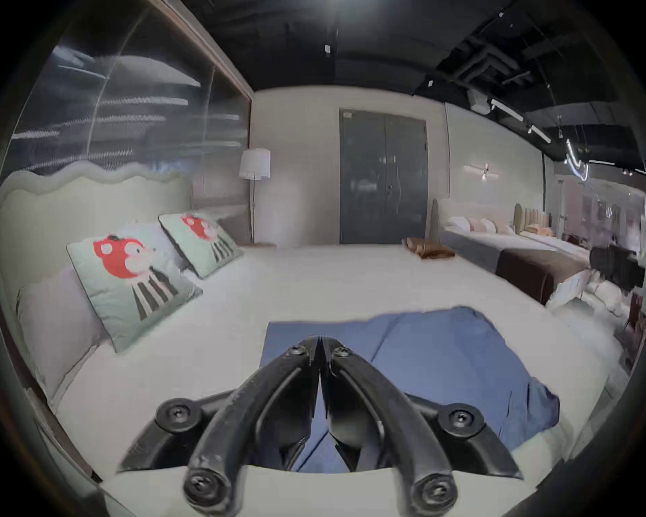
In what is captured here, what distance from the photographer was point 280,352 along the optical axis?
39.9cm

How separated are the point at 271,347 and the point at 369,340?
9.19 inches

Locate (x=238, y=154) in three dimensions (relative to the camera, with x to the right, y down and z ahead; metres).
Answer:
(-1.154, -1.420, 2.223)

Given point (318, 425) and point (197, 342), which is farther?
point (197, 342)

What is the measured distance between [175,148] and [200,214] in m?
0.727

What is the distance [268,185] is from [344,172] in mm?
1154

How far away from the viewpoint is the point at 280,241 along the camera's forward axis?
2950 millimetres

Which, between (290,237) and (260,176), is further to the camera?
(290,237)

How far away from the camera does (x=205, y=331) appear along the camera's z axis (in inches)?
17.53

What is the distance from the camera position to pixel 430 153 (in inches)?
100.43

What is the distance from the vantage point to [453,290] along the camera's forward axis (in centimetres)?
65.6

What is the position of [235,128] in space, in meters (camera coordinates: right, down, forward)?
(-1.169, -1.731, 2.019)

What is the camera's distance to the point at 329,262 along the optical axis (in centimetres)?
101.3

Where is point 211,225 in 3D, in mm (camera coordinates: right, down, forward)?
(-647, -191, 990)

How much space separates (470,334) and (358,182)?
106.17 inches

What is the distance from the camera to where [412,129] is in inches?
96.24

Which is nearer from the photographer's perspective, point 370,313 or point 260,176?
point 370,313

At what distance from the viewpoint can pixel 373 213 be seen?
112.90 inches

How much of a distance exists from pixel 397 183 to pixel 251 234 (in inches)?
93.29

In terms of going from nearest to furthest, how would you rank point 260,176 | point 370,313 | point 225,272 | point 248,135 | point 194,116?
1. point 370,313
2. point 225,272
3. point 194,116
4. point 260,176
5. point 248,135

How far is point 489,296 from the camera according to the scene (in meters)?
0.579

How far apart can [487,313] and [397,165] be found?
2.775m

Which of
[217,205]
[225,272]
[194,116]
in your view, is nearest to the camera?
[225,272]
